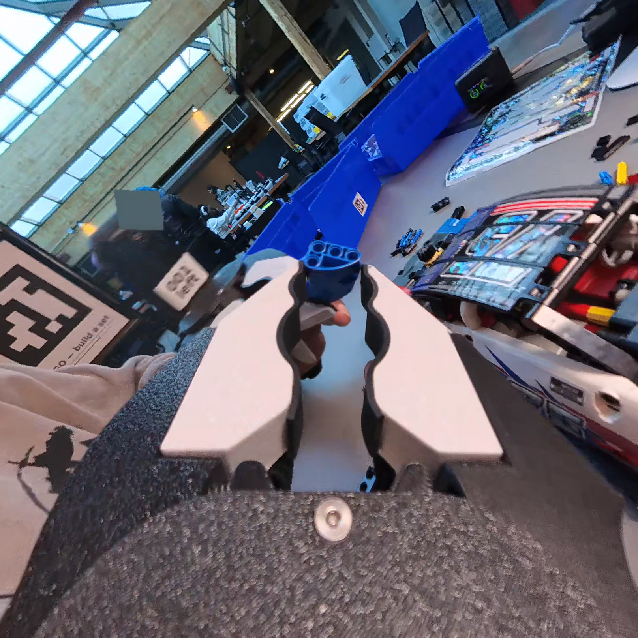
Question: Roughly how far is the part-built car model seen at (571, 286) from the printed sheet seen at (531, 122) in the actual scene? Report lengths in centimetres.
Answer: Straight line: 35.3 centimetres.

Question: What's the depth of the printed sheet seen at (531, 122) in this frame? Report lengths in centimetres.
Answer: 34.4 centimetres from the camera.

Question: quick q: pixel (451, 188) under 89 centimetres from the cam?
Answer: Yep.

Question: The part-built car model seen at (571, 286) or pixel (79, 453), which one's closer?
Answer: That's the part-built car model seen at (571, 286).

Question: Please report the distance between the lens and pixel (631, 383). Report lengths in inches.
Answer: It's roughly 3.9 inches from the lens.

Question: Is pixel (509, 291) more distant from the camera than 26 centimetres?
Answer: Nope.

